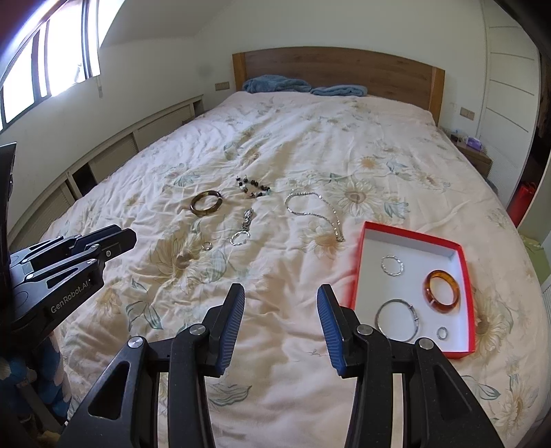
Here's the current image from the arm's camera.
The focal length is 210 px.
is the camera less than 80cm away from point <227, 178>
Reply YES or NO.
YES.
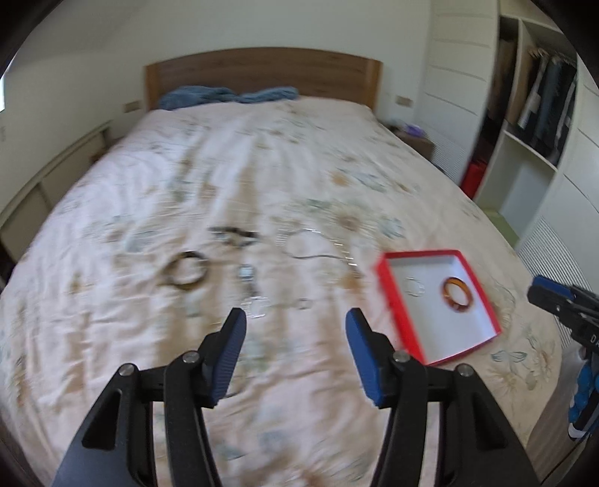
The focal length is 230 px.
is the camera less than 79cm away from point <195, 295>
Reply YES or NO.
YES.
